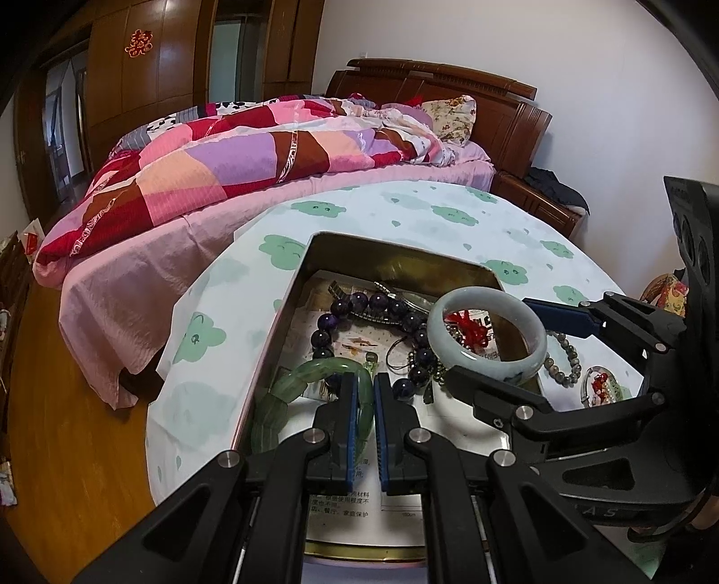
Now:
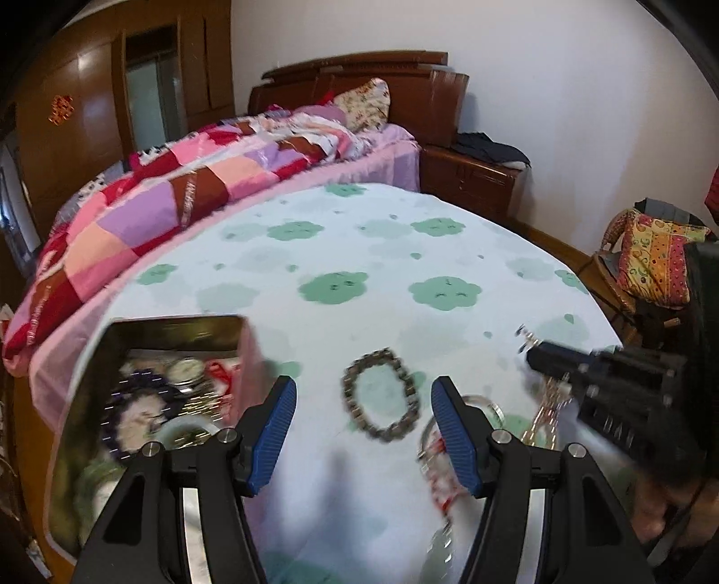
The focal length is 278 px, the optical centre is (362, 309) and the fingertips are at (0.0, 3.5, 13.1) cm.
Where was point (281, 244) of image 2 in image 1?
[448, 223]
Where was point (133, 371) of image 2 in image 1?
[337, 291]
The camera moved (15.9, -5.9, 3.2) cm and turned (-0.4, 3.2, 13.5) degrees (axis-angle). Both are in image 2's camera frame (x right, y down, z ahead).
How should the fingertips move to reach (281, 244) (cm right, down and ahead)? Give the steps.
In image 1: (448, 223)
Lens distortion: too large to triangulate
Depth ≈ 30.8 cm
Right of the camera ≈ -9.5 cm
Down from the camera ≈ -7.7 cm
From the fingertips = (right, down, depth) - fingertips = (-9.5, -7.7, 30.8) - (0.0, 3.5, 13.1) = (-9.5, -11.2, 17.7) cm
Would the fingertips close on that exact spot? no
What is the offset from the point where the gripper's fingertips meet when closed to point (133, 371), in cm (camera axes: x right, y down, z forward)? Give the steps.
In image 1: (337, 291)
Lens distortion: too large to triangulate
Depth ≈ 16.2 cm
Right of the camera ≈ -18.4 cm
Down from the camera ≈ 5.0 cm
From the fingertips = (right, down, depth) - fingertips = (-18.4, 5.0, 16.2) - (0.0, 3.5, 13.1) = (-18.4, 1.5, 3.1) cm
Would the fingertips close on that exact spot? no
